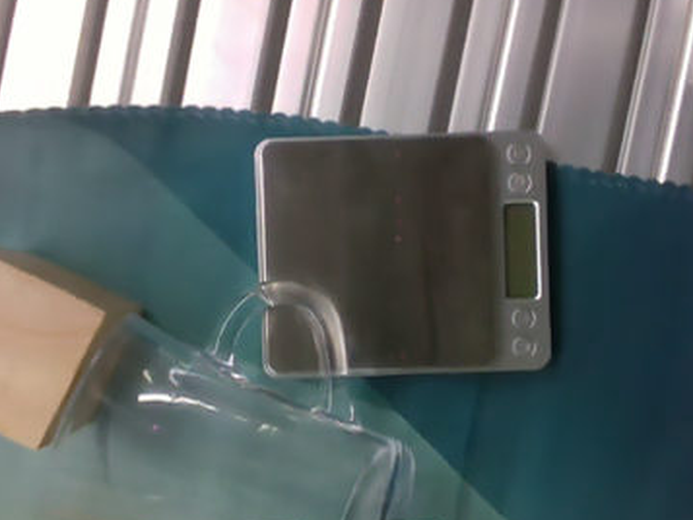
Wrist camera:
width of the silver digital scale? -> 12.5 centimetres
